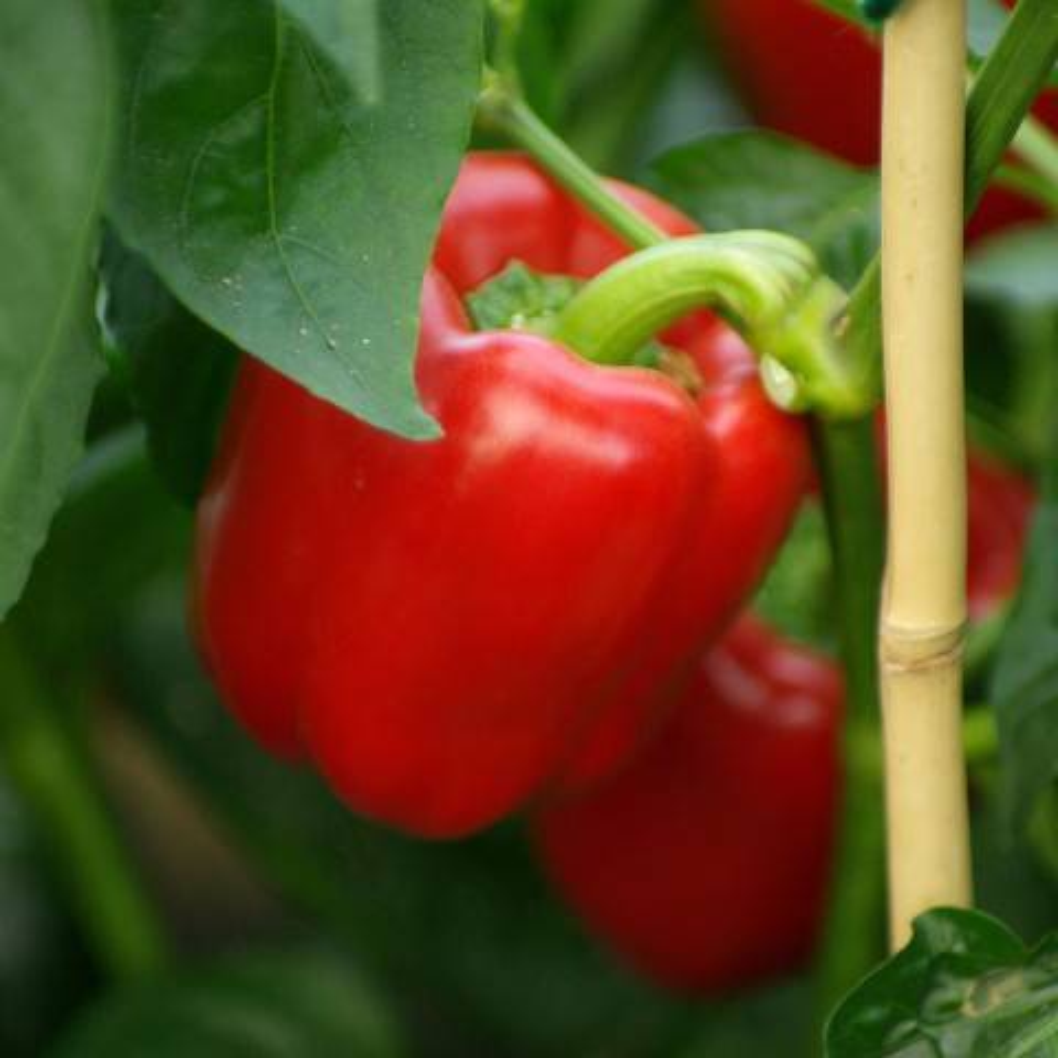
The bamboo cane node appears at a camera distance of 22.4 inches.
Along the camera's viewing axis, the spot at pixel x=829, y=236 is 25.9 inches out.
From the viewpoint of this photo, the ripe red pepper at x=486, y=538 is 22.8 inches away.
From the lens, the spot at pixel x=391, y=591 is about 23.4 inches away.
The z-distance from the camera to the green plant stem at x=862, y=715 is 25.1 inches.
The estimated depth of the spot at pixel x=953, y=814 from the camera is 22.7 inches.
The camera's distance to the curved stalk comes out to 22.8 inches.
